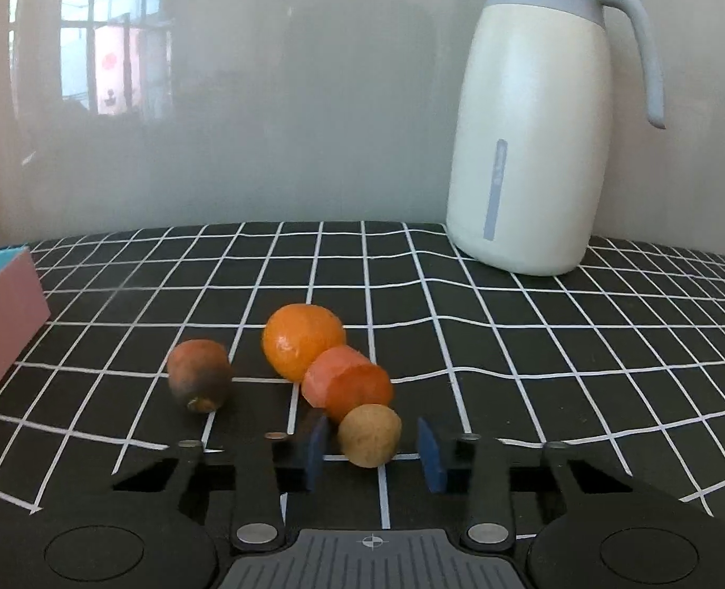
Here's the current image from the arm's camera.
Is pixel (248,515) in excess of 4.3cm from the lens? yes
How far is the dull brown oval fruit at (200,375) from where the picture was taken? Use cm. ~15.4cm
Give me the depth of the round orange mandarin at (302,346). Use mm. ~166mm
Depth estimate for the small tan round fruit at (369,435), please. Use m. ~0.136m
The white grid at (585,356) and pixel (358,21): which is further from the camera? pixel (358,21)
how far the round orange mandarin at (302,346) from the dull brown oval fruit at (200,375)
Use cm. ~4.6cm
